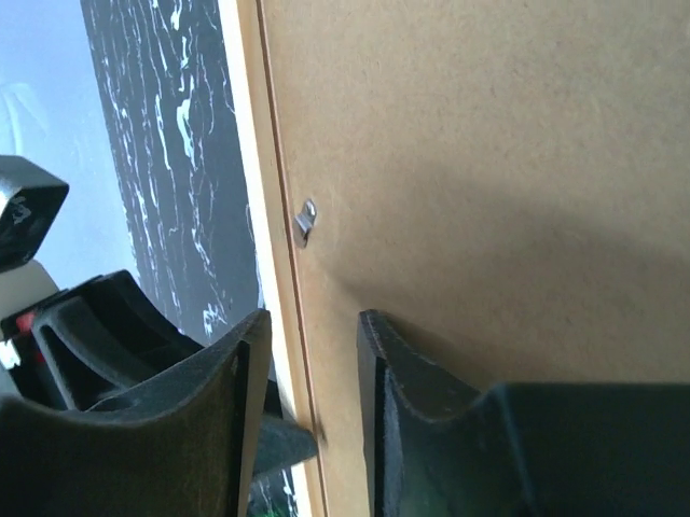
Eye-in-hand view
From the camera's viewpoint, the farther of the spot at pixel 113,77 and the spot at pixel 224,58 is the spot at pixel 113,77.
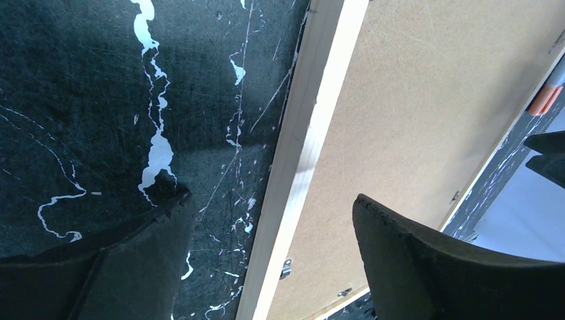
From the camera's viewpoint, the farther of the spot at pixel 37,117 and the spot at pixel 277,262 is the spot at pixel 277,262.
